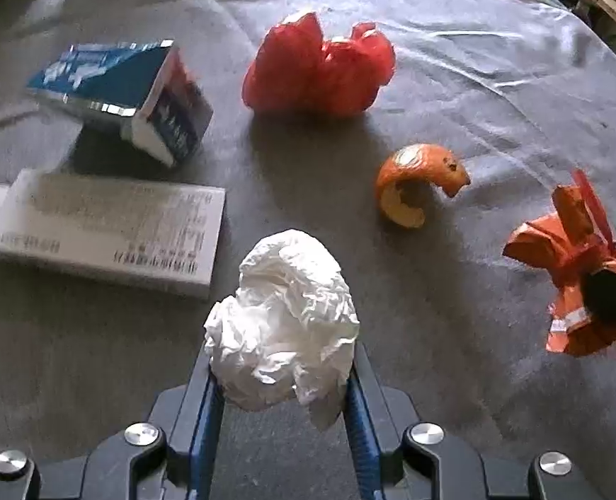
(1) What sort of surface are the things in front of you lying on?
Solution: A dark grey cloth.
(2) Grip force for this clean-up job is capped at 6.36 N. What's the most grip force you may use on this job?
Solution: 6.36 N.
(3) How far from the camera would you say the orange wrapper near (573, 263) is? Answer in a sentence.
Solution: The orange wrapper near (573, 263) has a depth from the camera of 0.162 m.
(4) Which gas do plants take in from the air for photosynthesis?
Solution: Carbon dioxide.
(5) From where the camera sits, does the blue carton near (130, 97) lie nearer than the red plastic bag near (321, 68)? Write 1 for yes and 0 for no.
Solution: 1
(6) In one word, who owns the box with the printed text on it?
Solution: I can't tell who owns it from a photo.
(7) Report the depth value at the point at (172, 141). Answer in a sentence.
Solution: The range from the camera to the point at (172, 141) is 0.186 m.
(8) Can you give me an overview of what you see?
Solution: My gripper's two fingers are at a crumpled white tissue, above a grey cloth. Behind it are a blue carton, a flat white box with printing on it, and a crumpled piece of red plastic. To the right are a curved piece of orange peel and a torn orange-red wrapper.
